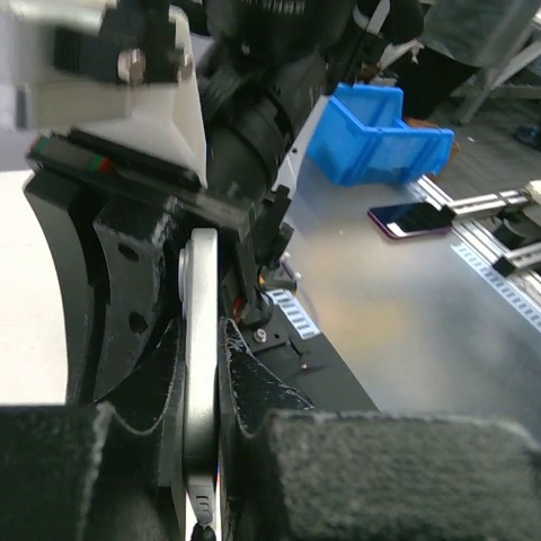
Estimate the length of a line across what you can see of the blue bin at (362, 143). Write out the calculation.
Physical size: about 17.8 cm
Edge pixels: (379, 87), (379, 182)
Size in the image = 182 - 87 = 95 px
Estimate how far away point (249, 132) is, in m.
0.172
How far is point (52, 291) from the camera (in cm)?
46.2
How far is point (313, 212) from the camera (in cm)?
67.8
